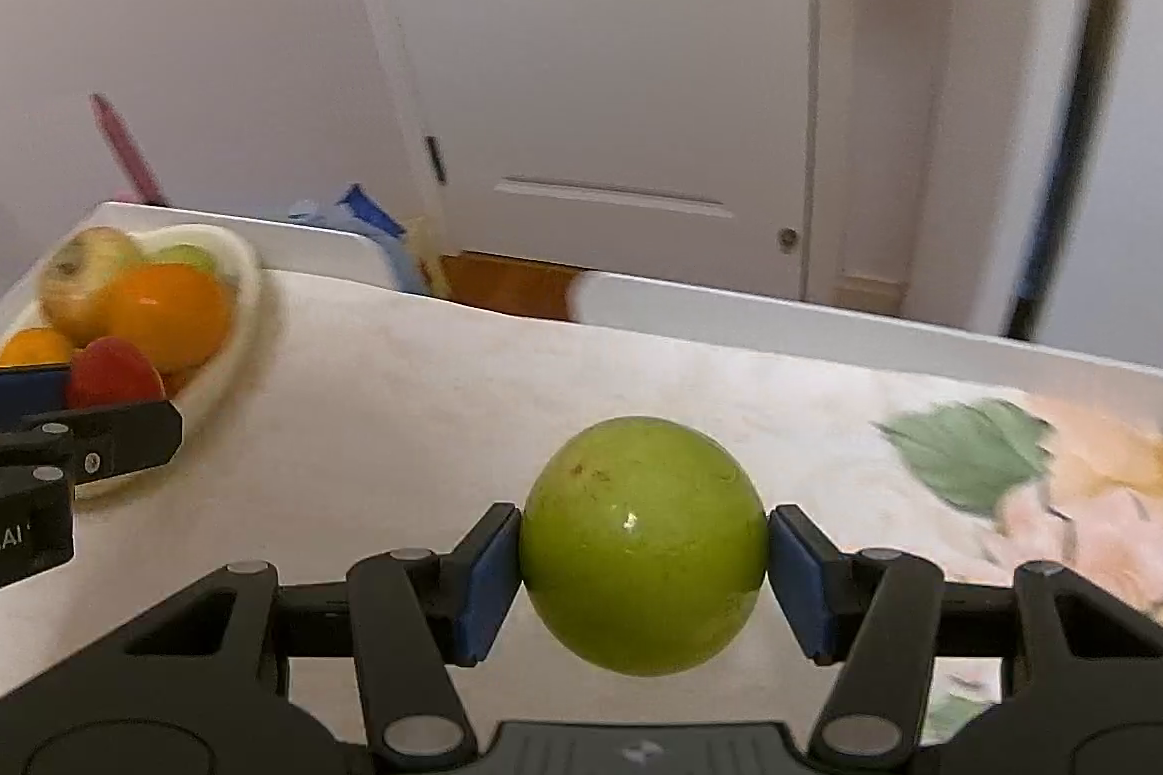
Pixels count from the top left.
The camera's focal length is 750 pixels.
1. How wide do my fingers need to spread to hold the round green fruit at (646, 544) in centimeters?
4.3cm
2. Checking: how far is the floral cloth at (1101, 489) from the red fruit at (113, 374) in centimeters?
33.1cm
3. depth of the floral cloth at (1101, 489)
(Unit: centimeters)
24.0cm
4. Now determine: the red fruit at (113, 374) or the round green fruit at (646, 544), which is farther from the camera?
The red fruit
